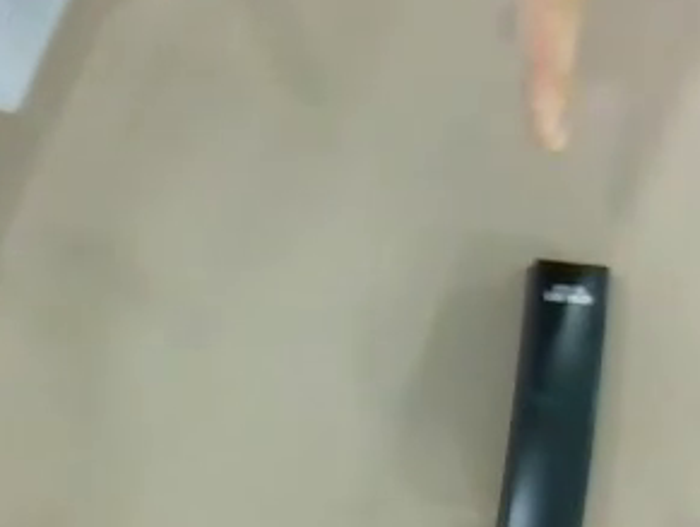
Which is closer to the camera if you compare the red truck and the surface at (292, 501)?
No red truck visible.
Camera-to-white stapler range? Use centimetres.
Not visible.
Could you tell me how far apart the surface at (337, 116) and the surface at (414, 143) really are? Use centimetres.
3.5
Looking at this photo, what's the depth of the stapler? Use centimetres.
30.2
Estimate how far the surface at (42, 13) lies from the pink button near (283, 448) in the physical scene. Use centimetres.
Can't see any pink button.
